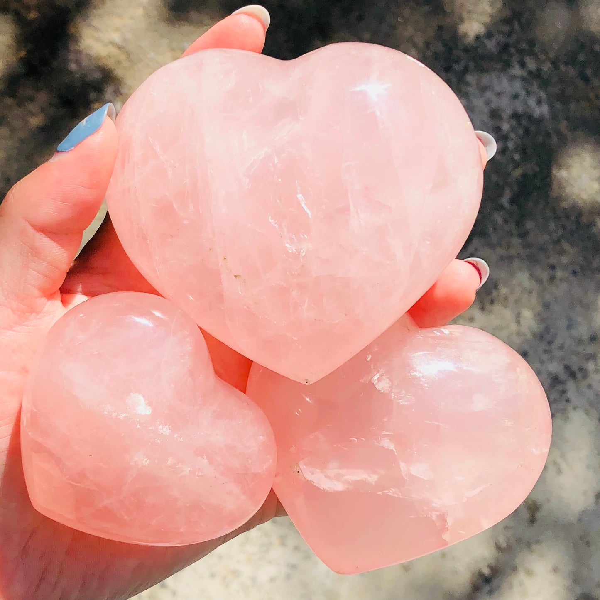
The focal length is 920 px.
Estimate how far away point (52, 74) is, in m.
0.36
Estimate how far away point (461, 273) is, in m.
0.32
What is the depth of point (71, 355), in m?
0.24
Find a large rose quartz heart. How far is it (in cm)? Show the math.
Position in the image: (296, 197)
Edge pixels: (110, 203), (478, 188)
Size in pixels = sqrt((478 - 110)^2 + (203 - 188)^2) = 368 px
Physical size ≈ 9.9 cm
Depth = focal length * physical size / size in pixels = 920 * 9.9 / 368 = 24.8 cm
